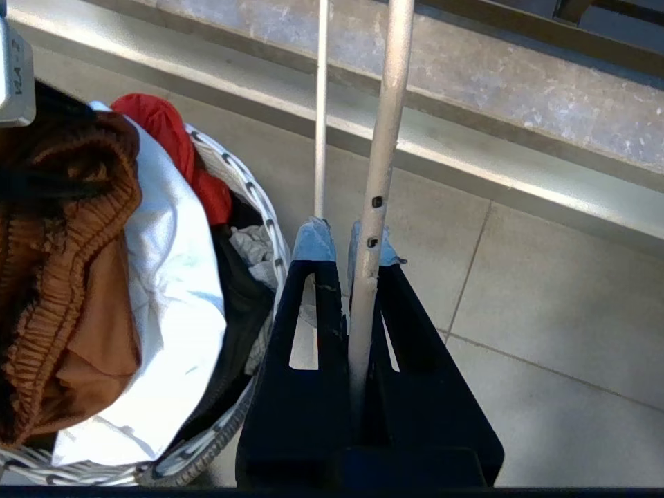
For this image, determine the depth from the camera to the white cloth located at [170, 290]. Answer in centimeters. Close to 39.6 cm.
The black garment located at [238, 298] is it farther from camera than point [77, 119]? Yes
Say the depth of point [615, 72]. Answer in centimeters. The camera is 49.2 cm from point [615, 72].
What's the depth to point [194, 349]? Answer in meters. Roughly 0.388 m.
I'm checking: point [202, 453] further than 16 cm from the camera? Yes
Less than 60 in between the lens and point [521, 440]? Yes
